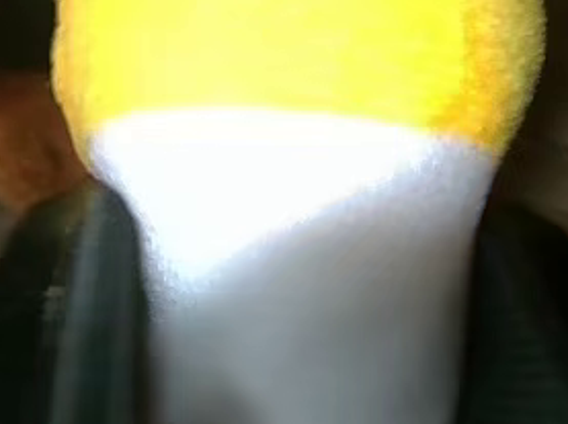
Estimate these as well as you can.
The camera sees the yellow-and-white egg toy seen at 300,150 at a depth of 7.3 cm.
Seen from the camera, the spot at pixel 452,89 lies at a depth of 7.5 cm.
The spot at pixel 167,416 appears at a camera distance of 8.2 cm.
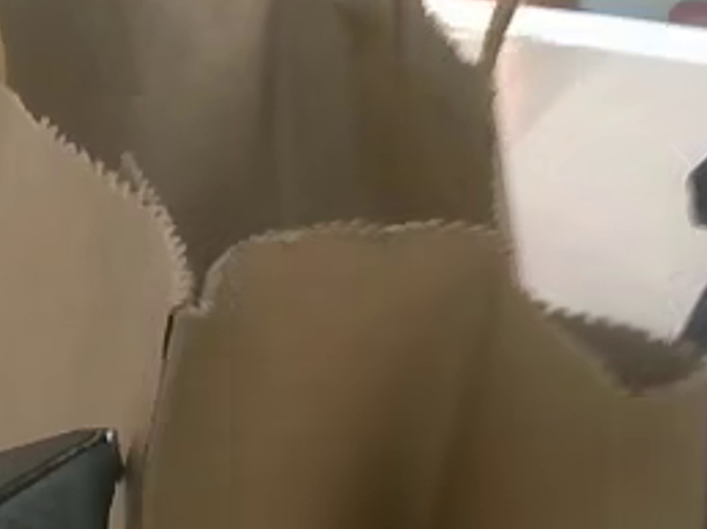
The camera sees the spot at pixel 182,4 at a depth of 25.0 cm.
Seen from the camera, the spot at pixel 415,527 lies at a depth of 13.5 cm.
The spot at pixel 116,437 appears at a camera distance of 9.3 cm.
